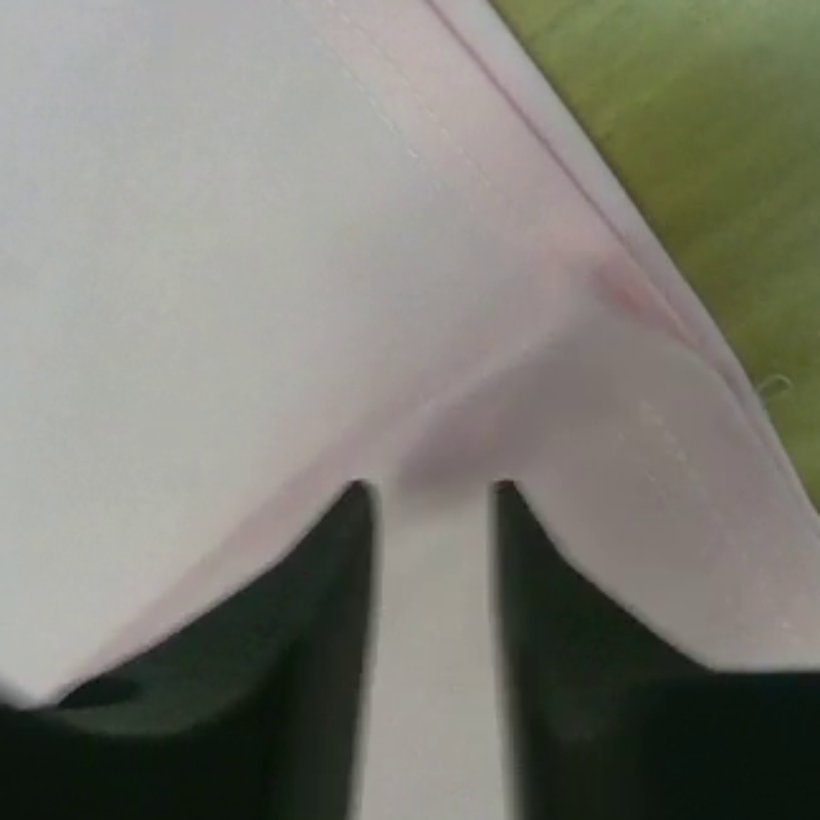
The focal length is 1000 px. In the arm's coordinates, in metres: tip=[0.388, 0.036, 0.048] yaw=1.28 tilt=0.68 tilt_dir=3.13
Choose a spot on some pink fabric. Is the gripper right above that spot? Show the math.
Pink fabric: at (122, 198)
Where the gripper would land: (474, 445)
Error right in the picture ≈ -0.064 m
Error up in the picture ≈ 0.043 m
Picture right, in the arm's axes = (cos(yaw), sin(yaw)) = (cos(1.28), sin(1.28)) = (0.287, 0.958)
Picture up, in the arm's axes = (-sin(yaw), cos(yaw)) = (-0.958, 0.287)
Move = error right × picture right + error up × picture up = -0.064 × (0.287, 0.958) + 0.043 × (-0.958, 0.287) = (-0.060, -0.049) m
Target = tip + move = (0.388, 0.036) + (-0.060, -0.049) = (0.328, -0.013) m
Distance to move = √((-0.060)² + (-0.049)²) = 0.077 m
Lined up (within 0.02 m)? 0.077 ≥ 0.02, so no
